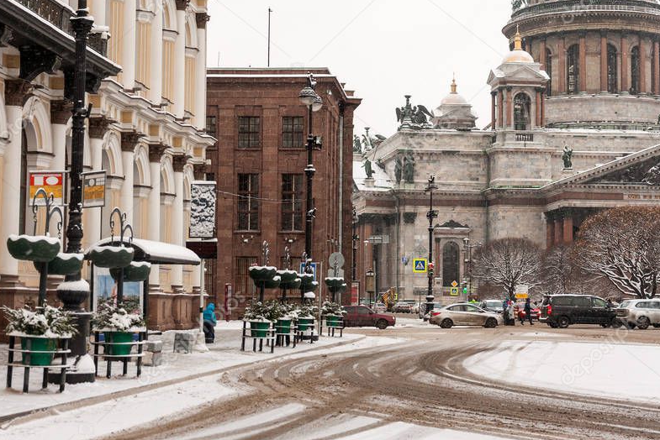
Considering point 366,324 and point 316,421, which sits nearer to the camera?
point 316,421

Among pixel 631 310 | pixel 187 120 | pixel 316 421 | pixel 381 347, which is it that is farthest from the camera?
pixel 631 310

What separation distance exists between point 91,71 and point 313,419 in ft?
55.3

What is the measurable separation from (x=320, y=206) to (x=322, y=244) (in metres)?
2.31

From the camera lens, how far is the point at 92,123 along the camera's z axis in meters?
34.7

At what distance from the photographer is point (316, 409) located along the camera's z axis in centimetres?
1749

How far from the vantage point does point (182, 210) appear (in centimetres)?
4564

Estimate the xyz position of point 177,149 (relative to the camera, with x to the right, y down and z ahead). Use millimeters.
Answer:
(-5535, -2585, 44860)

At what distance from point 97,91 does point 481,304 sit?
4704 cm

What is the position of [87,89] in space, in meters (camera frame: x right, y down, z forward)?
(-6.04, -3.26, 30.79)

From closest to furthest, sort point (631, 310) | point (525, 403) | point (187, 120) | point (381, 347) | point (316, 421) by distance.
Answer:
point (316, 421) < point (525, 403) < point (381, 347) < point (187, 120) < point (631, 310)

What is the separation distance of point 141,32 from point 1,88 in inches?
461

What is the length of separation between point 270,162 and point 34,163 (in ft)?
138

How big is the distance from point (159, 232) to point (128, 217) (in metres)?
4.97

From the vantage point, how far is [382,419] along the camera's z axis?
53.2 ft

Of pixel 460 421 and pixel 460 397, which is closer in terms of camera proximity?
pixel 460 421

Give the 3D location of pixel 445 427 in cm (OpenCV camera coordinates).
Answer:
(144, 261, 1542)

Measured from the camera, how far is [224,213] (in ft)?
242

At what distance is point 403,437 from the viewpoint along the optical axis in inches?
567

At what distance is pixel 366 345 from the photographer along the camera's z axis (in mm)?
40512

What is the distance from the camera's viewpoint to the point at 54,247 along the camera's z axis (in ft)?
64.1

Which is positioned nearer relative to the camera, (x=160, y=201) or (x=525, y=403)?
(x=525, y=403)

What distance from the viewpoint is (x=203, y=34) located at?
1890 inches
